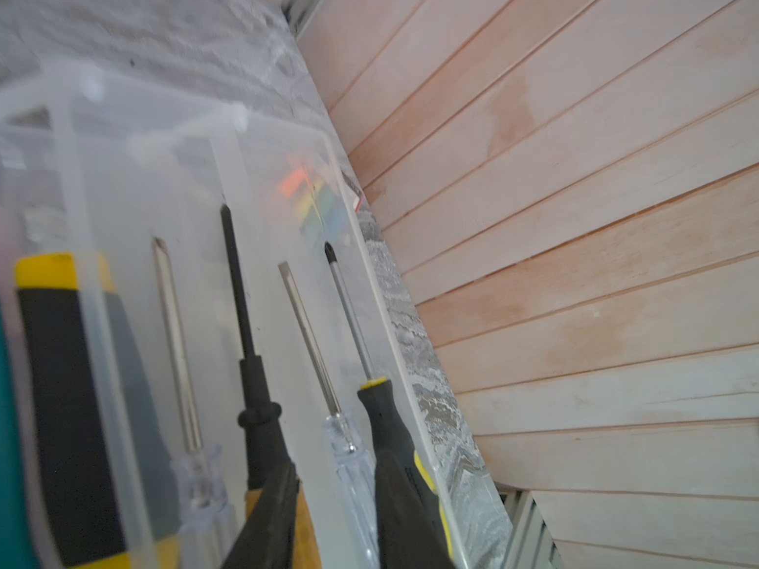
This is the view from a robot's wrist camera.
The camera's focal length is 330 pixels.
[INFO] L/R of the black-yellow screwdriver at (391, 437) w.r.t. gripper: right
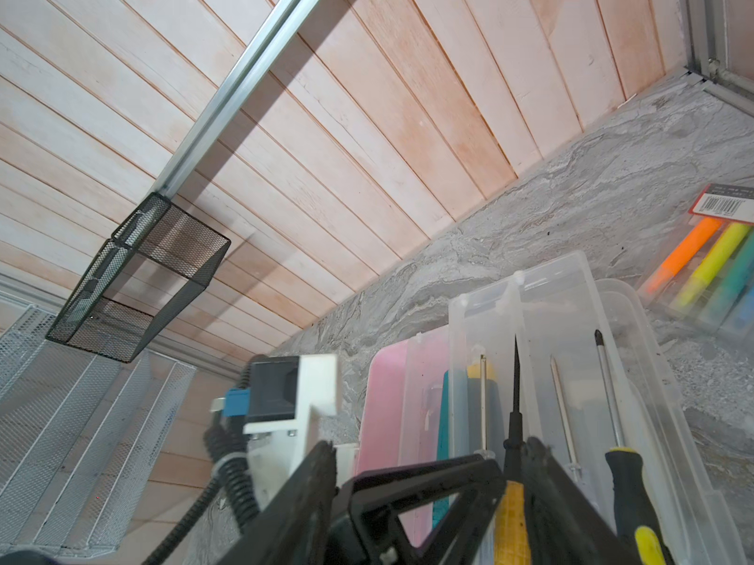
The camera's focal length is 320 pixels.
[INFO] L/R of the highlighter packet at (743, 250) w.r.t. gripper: right
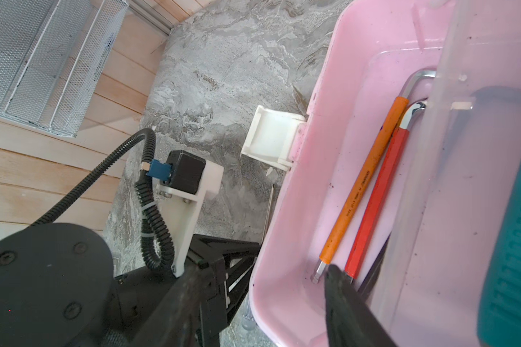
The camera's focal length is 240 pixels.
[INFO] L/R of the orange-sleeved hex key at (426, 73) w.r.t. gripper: right
